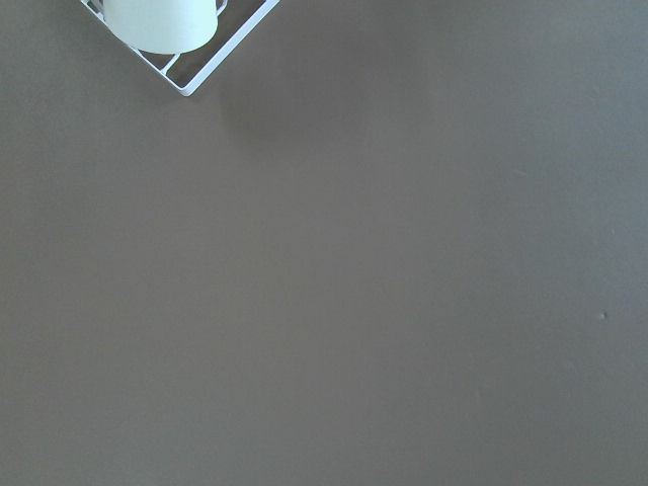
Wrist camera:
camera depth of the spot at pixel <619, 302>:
39.1 cm
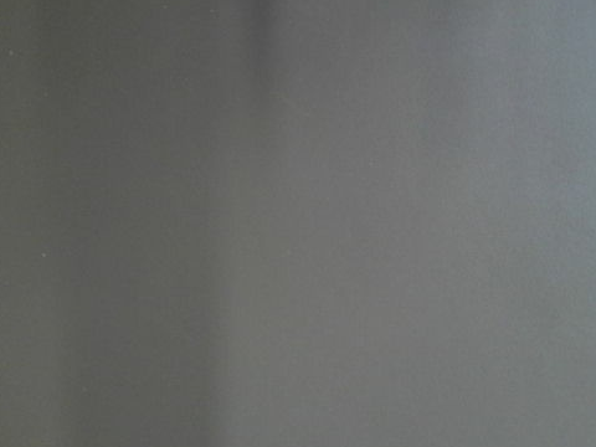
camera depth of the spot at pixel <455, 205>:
33.8 cm
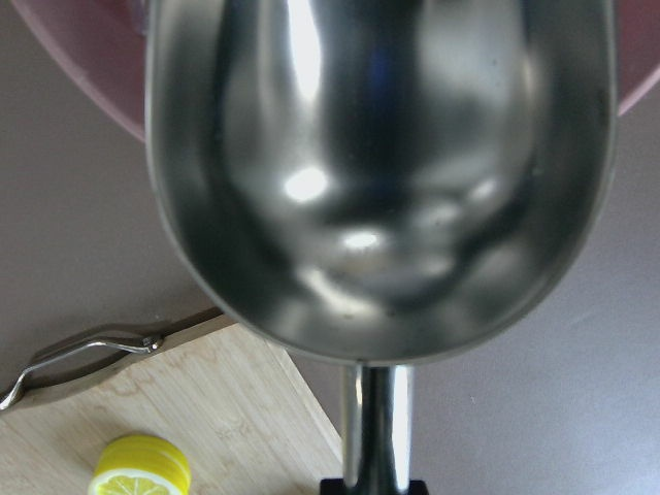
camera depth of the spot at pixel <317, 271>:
11.2 cm
